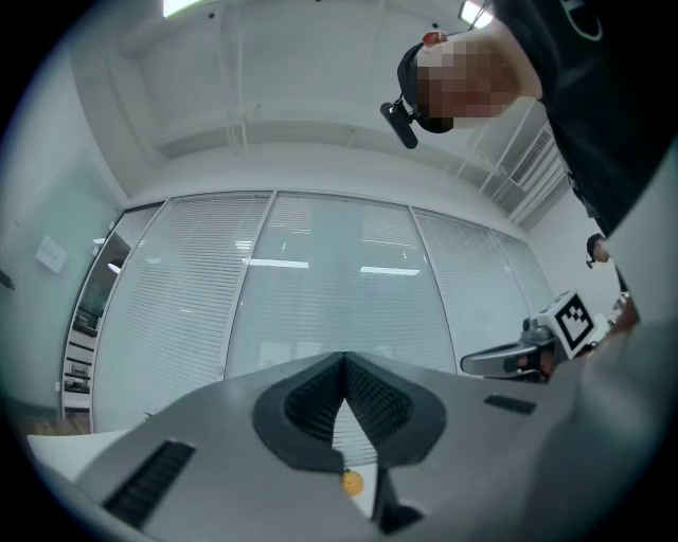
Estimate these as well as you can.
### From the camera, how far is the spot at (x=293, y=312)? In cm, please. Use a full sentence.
In this image, the depth of the spot at (x=293, y=312) is roughly 71.9cm.

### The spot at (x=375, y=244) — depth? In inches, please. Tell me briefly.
The camera is separated from the spot at (x=375, y=244) by 39.4in.

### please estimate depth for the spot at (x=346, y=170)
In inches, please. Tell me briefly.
The spot at (x=346, y=170) appears at a camera distance of 56.7in.

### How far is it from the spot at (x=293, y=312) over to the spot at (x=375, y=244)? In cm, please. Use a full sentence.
The actual distance between the spot at (x=293, y=312) and the spot at (x=375, y=244) is close to 64.1cm.

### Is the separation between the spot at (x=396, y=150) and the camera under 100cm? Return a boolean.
False

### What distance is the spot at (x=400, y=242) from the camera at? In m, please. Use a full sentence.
From where the picture was taken, the spot at (x=400, y=242) is about 1.040m away.

